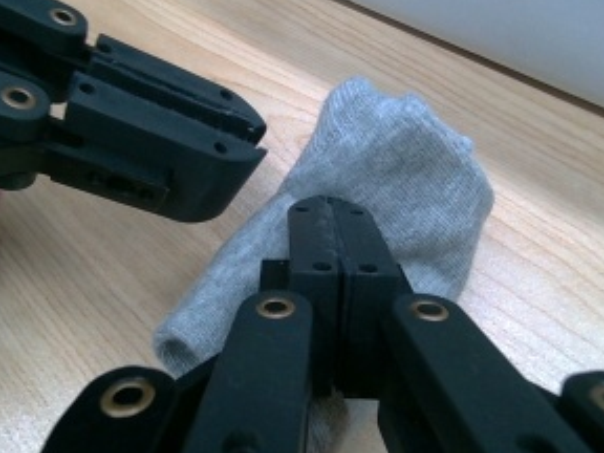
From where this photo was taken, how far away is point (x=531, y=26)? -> It's roughly 15.1cm from the lens.
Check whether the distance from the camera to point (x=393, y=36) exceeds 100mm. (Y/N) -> Y
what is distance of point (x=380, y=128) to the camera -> I'd say 8.5cm.
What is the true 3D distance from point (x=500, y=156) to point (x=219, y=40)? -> I'd say 12.0cm.
